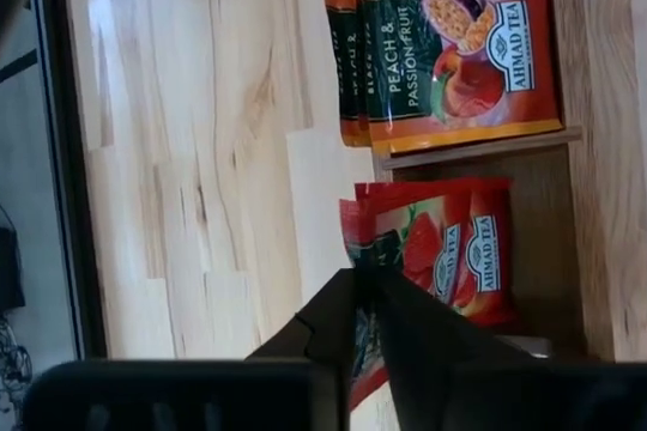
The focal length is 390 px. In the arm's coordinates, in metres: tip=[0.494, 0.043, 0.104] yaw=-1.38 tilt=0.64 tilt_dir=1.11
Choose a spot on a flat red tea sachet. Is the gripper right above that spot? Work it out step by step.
Flat red tea sachet: at (443, 258)
Where the gripper would land: (455, 261)
Gap right in the image ≈ 0.009 m, ignoring height (the point only appears left of the landing spot because of the viewpoint)
Gap up in the image ≈ 0.005 m
Image right, in the arm's axes = (cos(yaw), sin(yaw)) = (cos(-1.38), sin(-1.38)) = (0.190, -0.982)
Image up, in the arm's axes = (-sin(yaw), cos(yaw)) = (0.982, 0.190)
Move = gap right × image right + gap up × image up = 0.009 × (0.190, -0.982) + 0.005 × (0.982, 0.190) = (0.007, -0.008) m
Target = tip + move = (0.494, 0.043) + (0.007, -0.008) = (0.501, 0.035) m
Distance to move = √(0.007² + (-0.008)²) = 0.011 m
Lined up (within 0.02 m)? 0.011 < 0.02, so yes
